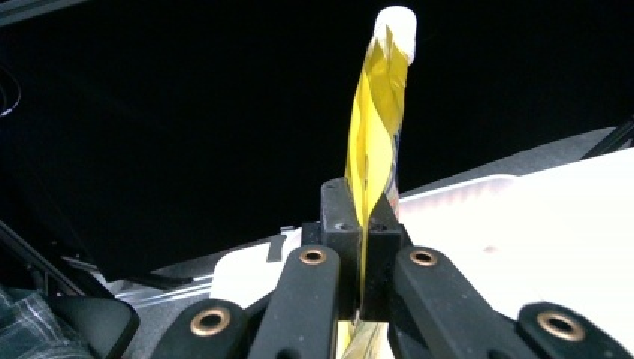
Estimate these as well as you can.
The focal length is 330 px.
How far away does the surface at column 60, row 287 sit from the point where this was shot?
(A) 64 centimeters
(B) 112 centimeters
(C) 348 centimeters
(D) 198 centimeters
(B)
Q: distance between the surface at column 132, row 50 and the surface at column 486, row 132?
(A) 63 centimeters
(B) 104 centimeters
(B)
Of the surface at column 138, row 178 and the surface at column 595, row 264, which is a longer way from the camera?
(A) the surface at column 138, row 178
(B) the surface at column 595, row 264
(A)
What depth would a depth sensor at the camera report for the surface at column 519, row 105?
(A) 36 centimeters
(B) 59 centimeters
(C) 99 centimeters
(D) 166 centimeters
(C)
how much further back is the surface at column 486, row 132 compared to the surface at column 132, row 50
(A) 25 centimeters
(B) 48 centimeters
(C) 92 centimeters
(A)
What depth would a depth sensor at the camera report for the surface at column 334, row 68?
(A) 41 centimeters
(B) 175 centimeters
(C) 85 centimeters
(C)
